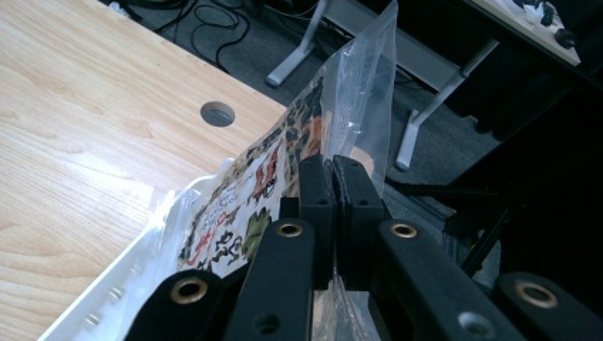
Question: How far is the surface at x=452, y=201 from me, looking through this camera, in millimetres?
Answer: 1260

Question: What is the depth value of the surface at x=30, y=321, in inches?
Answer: 10.1

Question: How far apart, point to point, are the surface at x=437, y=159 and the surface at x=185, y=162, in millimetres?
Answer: 1435

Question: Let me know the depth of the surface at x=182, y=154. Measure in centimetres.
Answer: 39.2

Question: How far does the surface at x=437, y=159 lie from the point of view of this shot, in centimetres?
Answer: 155.6

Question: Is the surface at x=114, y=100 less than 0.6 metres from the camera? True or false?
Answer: True.

